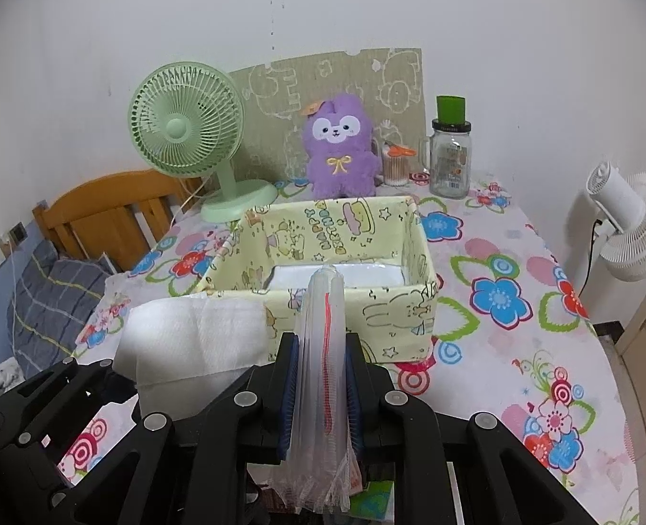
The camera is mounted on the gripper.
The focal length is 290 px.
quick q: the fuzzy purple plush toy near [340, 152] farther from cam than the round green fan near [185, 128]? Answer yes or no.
yes

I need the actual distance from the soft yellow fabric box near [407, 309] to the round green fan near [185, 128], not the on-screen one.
around 42.5 cm

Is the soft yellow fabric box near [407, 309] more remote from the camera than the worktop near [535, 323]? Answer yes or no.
no

